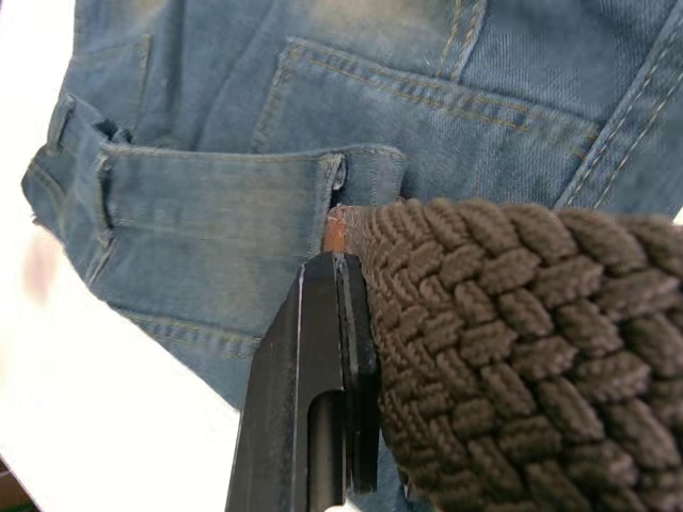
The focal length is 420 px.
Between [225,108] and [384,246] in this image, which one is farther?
[225,108]

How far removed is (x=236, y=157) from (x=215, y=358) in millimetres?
107

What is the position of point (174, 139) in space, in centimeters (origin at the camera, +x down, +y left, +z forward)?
(-7.0, 10.1, 25.4)

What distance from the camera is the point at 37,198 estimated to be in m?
0.324

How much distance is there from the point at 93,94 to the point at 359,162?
23.5cm

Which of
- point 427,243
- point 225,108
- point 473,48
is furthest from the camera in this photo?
point 225,108

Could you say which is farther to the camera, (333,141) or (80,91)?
(80,91)

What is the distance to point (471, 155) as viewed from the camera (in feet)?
0.511

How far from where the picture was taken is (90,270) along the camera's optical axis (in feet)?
0.892

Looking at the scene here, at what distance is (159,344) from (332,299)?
21.2cm

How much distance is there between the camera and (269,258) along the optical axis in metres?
0.203

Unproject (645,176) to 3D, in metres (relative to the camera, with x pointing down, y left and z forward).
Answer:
(-0.024, -0.094, 0.128)

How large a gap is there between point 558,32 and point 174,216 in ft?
0.667

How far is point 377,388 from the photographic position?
6.3 centimetres

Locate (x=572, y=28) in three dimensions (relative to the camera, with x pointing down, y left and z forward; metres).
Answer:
(-0.078, -0.080, 0.142)

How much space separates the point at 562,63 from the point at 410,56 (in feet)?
0.199

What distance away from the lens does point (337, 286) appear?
74 mm

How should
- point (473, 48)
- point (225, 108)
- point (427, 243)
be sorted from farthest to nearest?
1. point (225, 108)
2. point (473, 48)
3. point (427, 243)

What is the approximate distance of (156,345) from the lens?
26.1 centimetres

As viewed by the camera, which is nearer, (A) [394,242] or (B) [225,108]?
(A) [394,242]

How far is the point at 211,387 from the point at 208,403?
1.0cm

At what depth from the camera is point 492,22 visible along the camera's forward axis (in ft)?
0.525

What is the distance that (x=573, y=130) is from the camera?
0.461 feet
